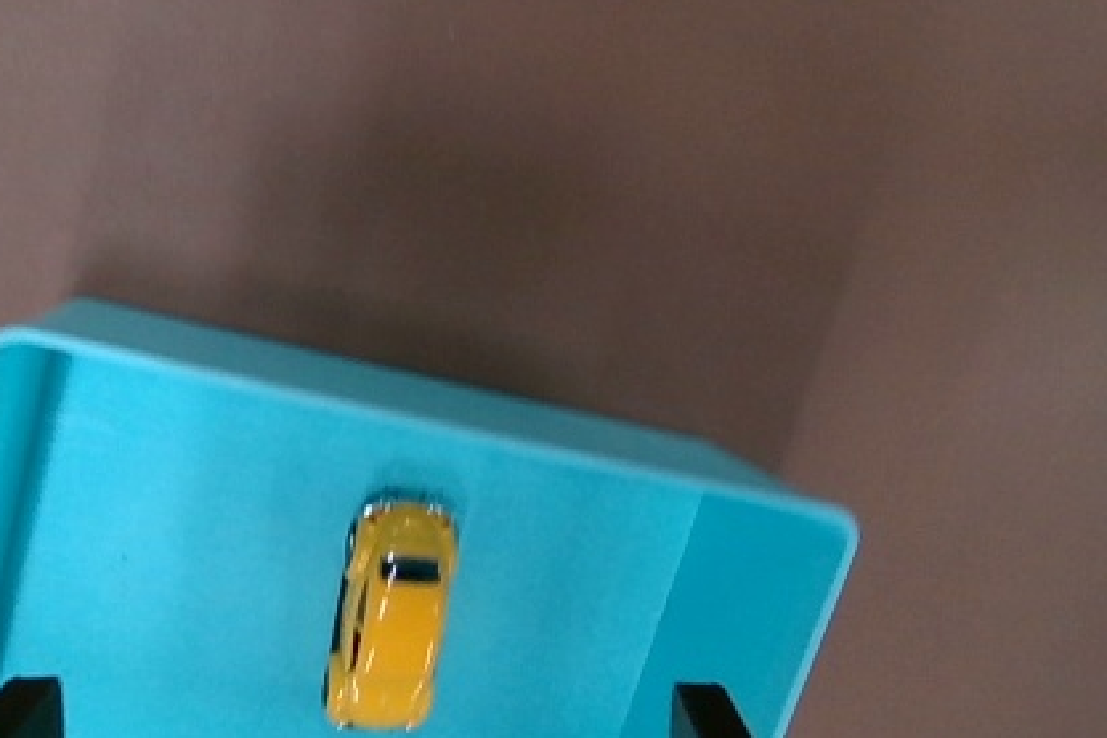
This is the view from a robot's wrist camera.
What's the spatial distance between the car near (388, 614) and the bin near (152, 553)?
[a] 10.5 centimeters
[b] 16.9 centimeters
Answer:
[a]
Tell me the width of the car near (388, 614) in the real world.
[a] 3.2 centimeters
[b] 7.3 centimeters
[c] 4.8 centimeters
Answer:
[c]
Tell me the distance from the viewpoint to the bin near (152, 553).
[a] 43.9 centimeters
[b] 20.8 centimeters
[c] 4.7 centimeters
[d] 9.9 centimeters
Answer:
[a]
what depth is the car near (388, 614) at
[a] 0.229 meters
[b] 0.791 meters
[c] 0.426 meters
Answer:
[c]
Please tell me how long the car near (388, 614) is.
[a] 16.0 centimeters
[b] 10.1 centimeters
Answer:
[b]
